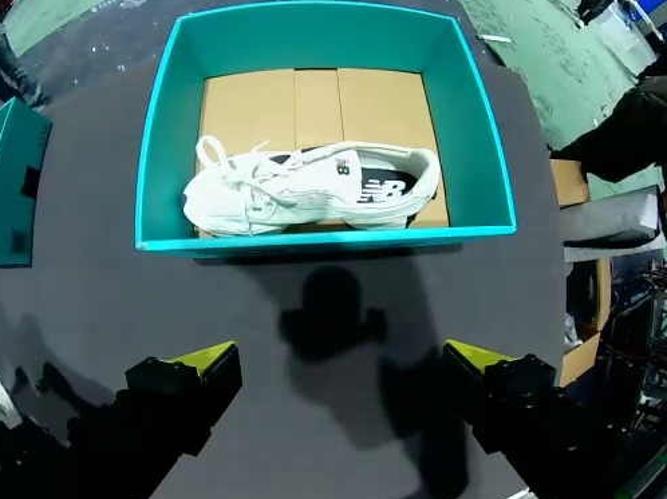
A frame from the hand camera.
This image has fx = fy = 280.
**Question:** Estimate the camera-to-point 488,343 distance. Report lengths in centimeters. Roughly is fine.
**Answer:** 38

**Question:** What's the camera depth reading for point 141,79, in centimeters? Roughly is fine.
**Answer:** 36

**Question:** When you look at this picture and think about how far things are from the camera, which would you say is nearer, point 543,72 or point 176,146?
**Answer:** point 176,146

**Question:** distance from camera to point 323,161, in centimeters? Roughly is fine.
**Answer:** 27

